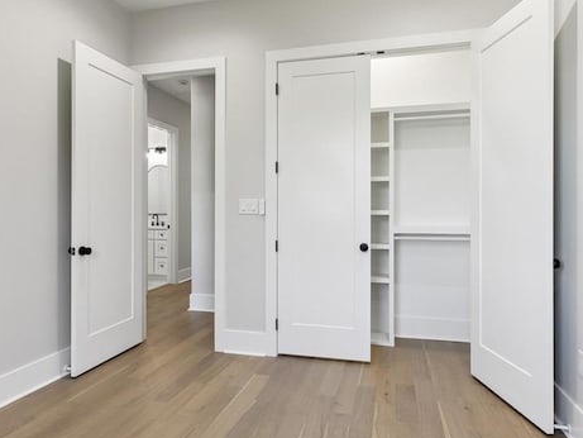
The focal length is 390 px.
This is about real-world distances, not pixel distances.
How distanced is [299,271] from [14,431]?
6.14 ft

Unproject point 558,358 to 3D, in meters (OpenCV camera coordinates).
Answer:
(1.45, 0.76, 2.10)

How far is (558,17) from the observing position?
205 cm

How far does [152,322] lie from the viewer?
3.98 metres

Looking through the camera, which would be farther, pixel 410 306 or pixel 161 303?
pixel 161 303

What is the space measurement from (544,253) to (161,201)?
219 inches

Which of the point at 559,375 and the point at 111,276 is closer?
the point at 559,375

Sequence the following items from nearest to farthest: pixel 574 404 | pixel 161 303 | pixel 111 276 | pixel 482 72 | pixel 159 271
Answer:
pixel 574 404 < pixel 482 72 < pixel 111 276 < pixel 161 303 < pixel 159 271

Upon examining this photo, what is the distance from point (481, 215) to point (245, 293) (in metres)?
1.80

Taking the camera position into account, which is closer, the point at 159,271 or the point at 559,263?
the point at 559,263

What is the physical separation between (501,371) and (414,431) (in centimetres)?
69

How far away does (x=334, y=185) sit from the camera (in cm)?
288

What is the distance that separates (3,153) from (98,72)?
87 cm

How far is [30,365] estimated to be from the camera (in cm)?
250

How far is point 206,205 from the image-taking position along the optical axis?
4.54 m

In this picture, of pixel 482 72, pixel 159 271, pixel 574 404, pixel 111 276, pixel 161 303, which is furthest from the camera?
pixel 159 271

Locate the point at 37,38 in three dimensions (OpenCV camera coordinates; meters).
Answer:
(-1.63, -1.16, 2.49)

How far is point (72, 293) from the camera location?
103 inches

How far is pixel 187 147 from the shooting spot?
242 inches

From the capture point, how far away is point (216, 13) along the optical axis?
10.2 ft

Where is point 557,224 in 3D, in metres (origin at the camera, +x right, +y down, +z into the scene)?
(1.43, 0.03, 2.07)

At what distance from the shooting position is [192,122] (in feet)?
14.6

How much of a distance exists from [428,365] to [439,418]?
740 mm
